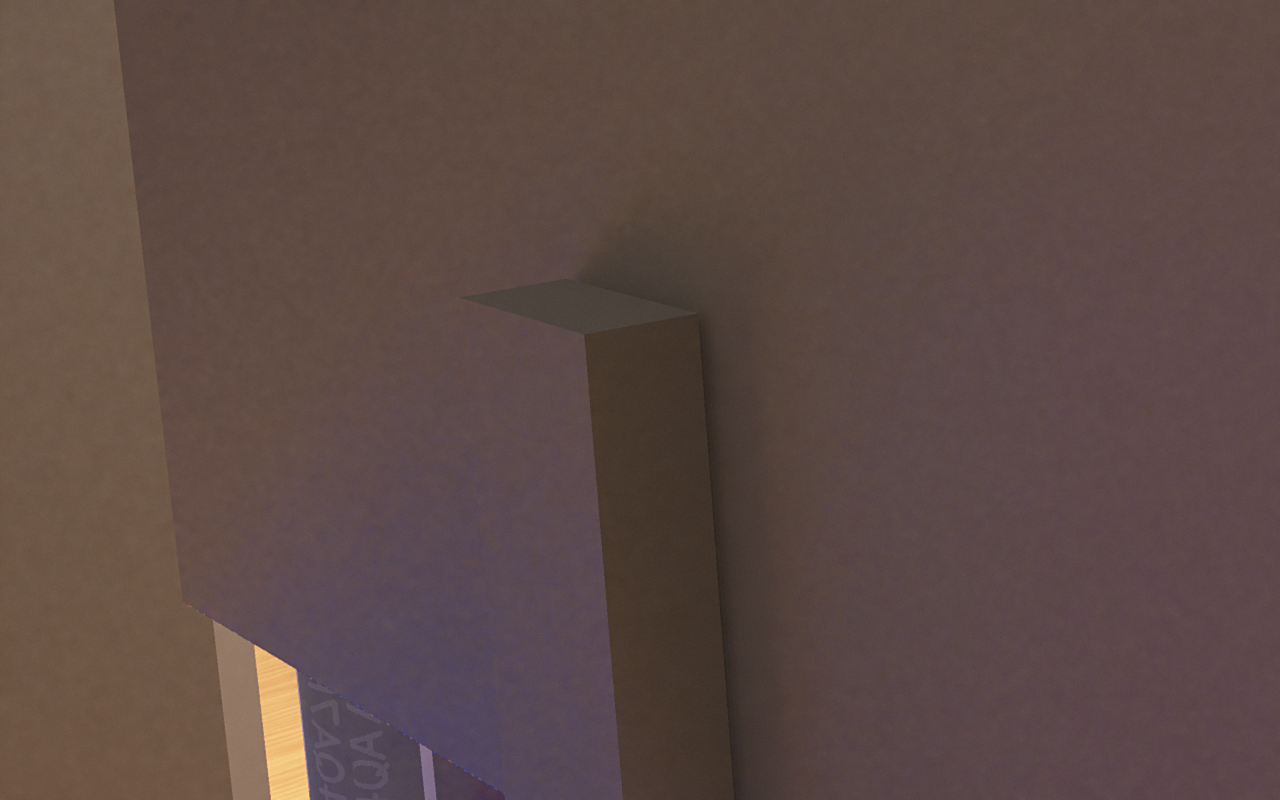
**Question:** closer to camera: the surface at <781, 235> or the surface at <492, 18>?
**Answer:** From the camera's viewpoint, the closer of the surface at <781, 235> and the surface at <492, 18> is the surface at <781, 235>.

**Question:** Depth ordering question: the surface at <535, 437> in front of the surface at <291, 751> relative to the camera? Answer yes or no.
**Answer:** Yes.

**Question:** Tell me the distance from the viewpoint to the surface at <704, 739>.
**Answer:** From the lens, the surface at <704, 739> is about 61.2 centimetres away.

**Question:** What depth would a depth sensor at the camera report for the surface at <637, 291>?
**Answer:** The distance between the lens and the surface at <637, 291> is 61.9 centimetres.

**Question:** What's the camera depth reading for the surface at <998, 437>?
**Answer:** Looking through the camera, the surface at <998, 437> is about 51.5 centimetres away.

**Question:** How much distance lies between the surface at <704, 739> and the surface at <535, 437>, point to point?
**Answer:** The direct distance between the surface at <704, 739> and the surface at <535, 437> works out to 6.9 centimetres.

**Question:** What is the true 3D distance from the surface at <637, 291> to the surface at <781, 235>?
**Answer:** The vector from the surface at <637, 291> to the surface at <781, 235> has a length of 6.0 centimetres.

